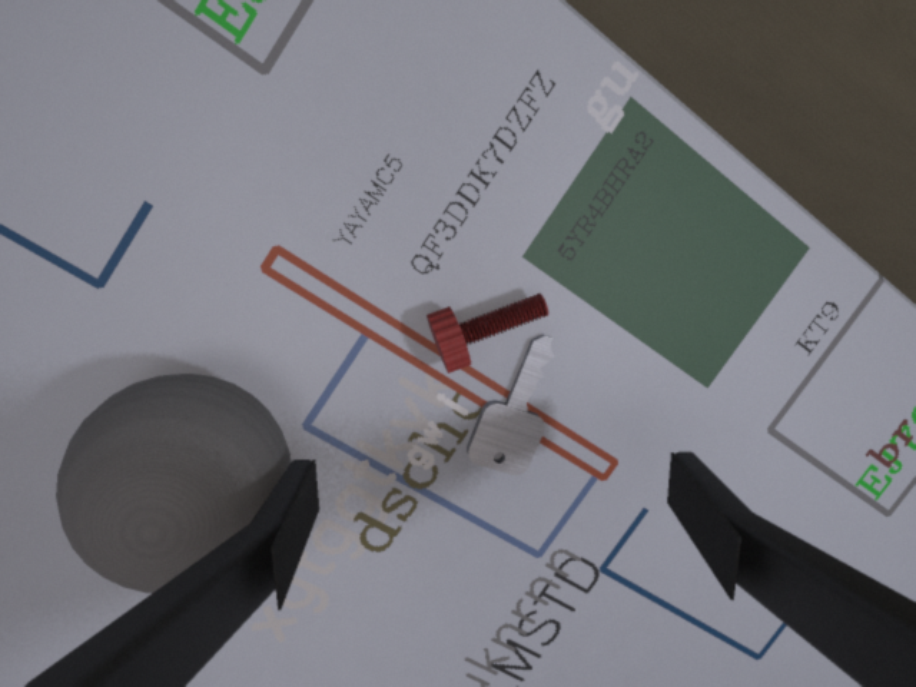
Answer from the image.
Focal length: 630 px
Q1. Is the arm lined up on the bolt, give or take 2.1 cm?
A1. no

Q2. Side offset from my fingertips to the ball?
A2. left 7.5 cm

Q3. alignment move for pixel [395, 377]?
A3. left 2.9 cm, up 1.5 cm

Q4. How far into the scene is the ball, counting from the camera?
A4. 14.1 cm

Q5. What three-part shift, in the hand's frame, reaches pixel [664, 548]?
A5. right 6.8 cm, down 5.7 cm, forward 5.4 cm

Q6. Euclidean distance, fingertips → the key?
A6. 4.4 cm

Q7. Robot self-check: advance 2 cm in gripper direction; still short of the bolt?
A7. yes

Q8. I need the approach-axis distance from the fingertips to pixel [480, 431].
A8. 4.1 cm

